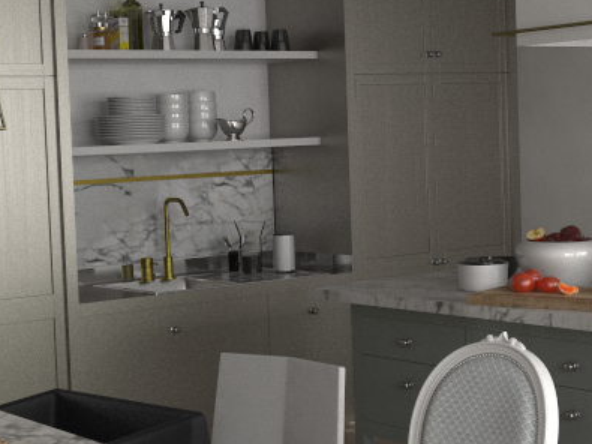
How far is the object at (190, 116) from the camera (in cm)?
567.6
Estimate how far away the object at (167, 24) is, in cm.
555.4
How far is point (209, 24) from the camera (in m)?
5.465
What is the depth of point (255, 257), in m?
5.680
